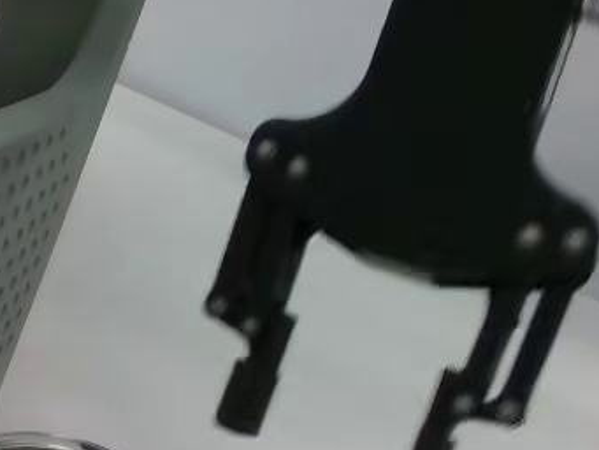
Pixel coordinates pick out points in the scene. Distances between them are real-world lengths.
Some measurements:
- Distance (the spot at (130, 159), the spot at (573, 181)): 329 mm
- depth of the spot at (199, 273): 597 mm
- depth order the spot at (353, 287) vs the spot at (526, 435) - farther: The spot at (353, 287)
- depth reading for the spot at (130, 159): 719 mm
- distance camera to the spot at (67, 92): 279 mm
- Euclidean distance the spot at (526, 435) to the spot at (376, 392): 88 mm
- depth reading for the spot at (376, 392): 549 mm
